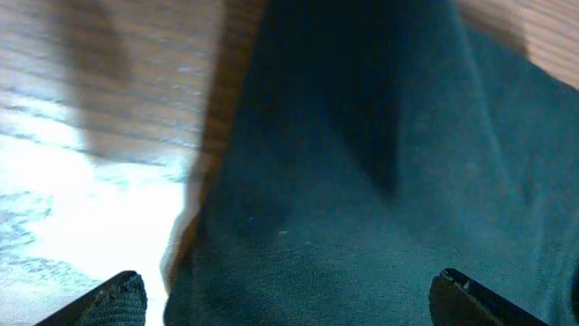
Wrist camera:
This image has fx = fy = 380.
What's the along-axis gap between the gripper tips and the dark garment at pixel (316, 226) (millimeters)? Return JSON.
Answer: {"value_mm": 74}
What is the lateral distance, with direction, from the gripper tips to the dark garment (millimeters)? Return JSON. Positive means right.
Answer: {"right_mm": 13}
